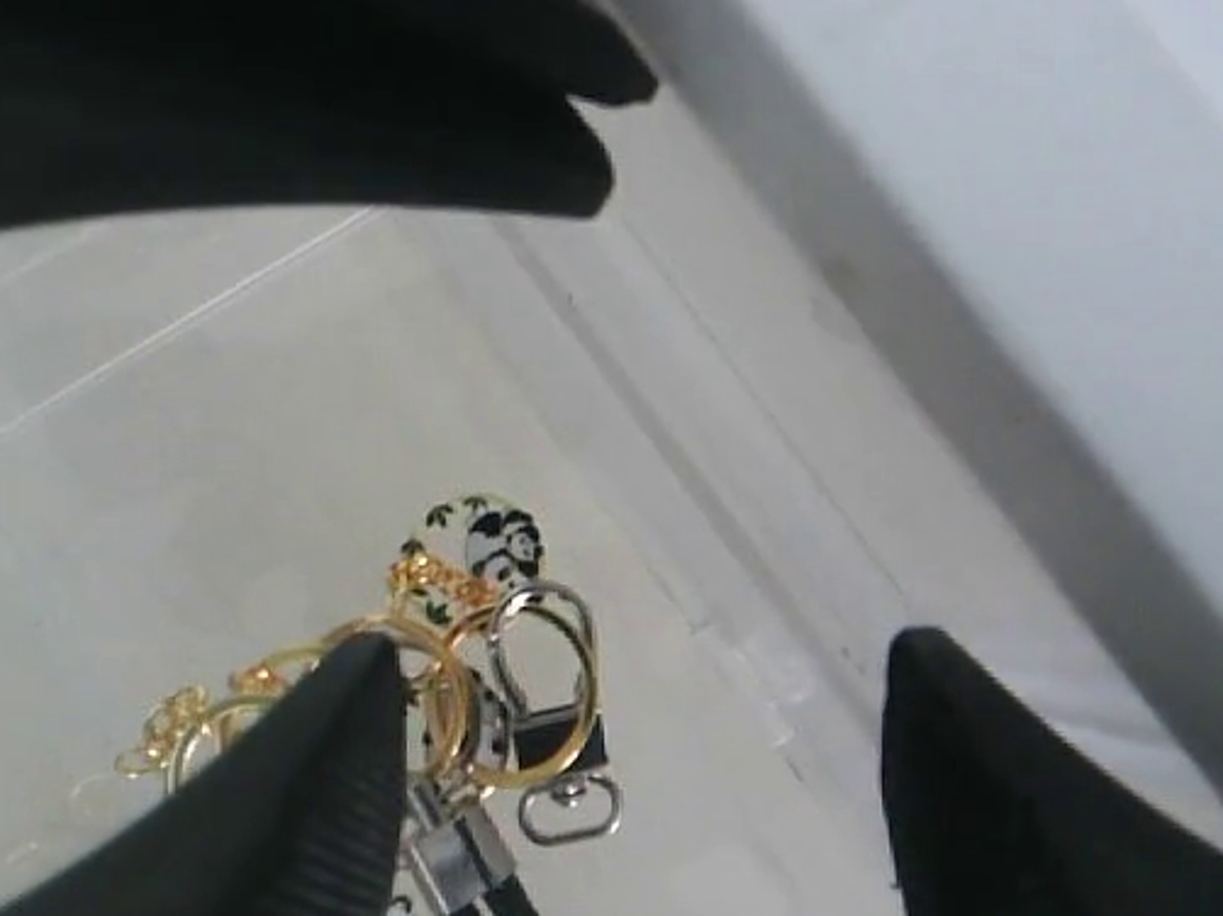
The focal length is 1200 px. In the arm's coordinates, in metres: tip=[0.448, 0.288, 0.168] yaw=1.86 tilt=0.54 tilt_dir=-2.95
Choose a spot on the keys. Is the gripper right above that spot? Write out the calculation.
Keys: pixel (459, 690)
Going straight down, the gripper lands at: (615, 670)
Gap right in the image ≈ -0.026 m
Gap up in the image ≈ -0.004 m
Image right, in the arm's axes = (cos(yaw), sin(yaw)) = (cos(1.86), sin(1.86)) = (-0.285, 0.958)
Image up, in the arm's axes = (-sin(yaw), cos(yaw)) = (-0.958, -0.285)
Move = gap right * image right + gap up * image up = -0.026 * (-0.285, 0.958) + (-0.004) * (-0.958, -0.285) = (0.011, -0.024) m
New position = tip + move = (0.448, 0.288) + (0.011, -0.024) = (0.459, 0.264) m
Length of the move = sqrt(0.011^2 + (-0.024)^2) = 0.026 m
Lined up (within 0.02 m)? 0.026 >= 0.02, so no
